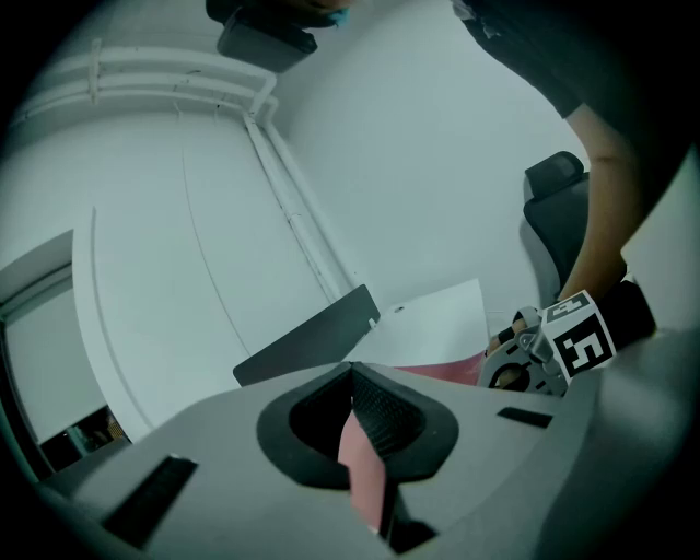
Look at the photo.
Measure how far the dark flat panel near (311, 337) and the point at (288, 247) are from each other. Use inches.
=> About 20.1 inches.
Measure how far the point at (317, 393) and the point at (318, 316) are from each other. Use inches.
=> About 24.3 inches.
Measure how far the point at (319, 335) and the point at (308, 144) are from each other. Use inches.
=> About 51.9 inches.
